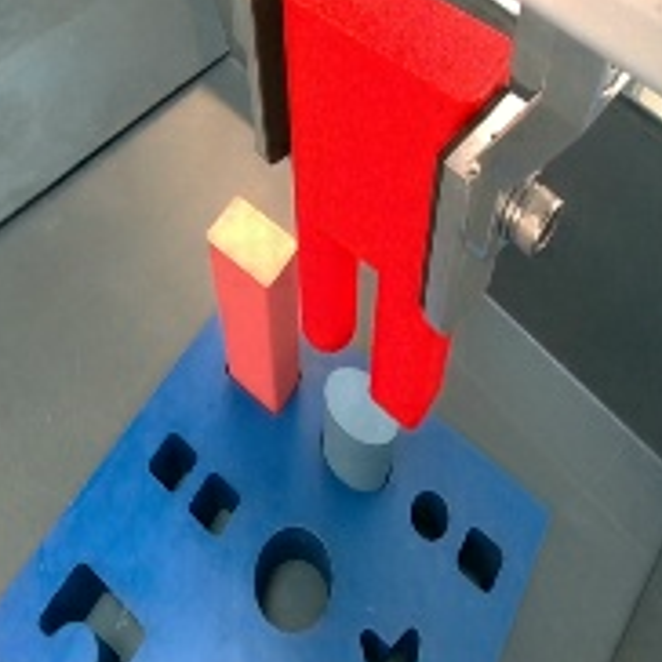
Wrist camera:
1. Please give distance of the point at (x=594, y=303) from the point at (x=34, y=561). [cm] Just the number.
37.1
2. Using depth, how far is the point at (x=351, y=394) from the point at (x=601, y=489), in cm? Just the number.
20.7
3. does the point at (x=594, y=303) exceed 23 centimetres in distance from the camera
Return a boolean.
true
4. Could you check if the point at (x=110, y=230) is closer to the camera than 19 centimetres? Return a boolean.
false
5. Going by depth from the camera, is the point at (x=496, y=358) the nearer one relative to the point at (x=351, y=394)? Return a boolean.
false
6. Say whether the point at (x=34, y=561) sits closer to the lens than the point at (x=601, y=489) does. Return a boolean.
true
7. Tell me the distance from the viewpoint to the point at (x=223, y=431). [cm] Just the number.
34.7
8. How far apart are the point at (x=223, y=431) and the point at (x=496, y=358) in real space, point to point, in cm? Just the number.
21.2
